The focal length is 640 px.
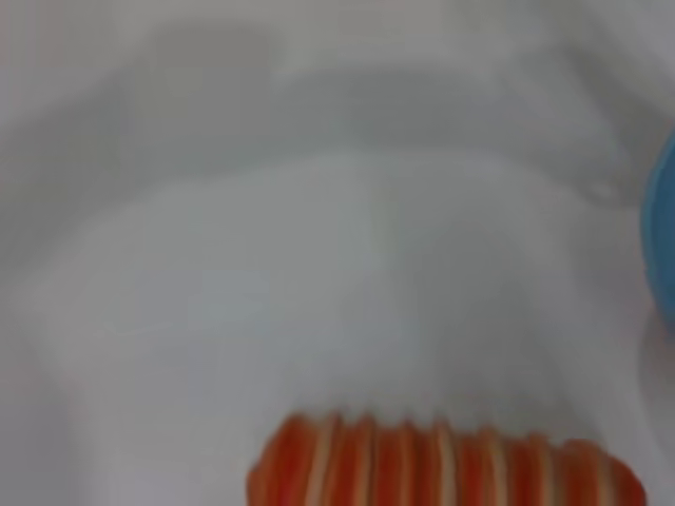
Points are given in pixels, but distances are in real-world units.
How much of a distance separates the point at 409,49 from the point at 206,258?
0.181 metres

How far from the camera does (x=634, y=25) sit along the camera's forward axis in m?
0.395

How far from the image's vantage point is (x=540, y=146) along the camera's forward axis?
34.5 cm

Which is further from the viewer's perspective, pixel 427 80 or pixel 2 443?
pixel 427 80

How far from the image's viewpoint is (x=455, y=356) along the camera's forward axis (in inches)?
11.09

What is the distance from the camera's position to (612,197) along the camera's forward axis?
1.076ft

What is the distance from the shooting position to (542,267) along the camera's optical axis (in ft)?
1.004

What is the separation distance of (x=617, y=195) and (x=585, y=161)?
0.082 ft

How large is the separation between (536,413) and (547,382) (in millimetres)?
16

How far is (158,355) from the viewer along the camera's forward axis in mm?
281

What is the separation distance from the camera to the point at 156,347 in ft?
0.927

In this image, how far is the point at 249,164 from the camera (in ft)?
1.105

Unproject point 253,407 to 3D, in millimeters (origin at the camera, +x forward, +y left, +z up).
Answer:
(269, 38, -64)

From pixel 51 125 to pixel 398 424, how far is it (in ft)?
0.801

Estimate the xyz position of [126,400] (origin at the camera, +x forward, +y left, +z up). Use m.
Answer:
(0.270, 0.092, -0.061)

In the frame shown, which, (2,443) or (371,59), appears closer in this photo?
(2,443)
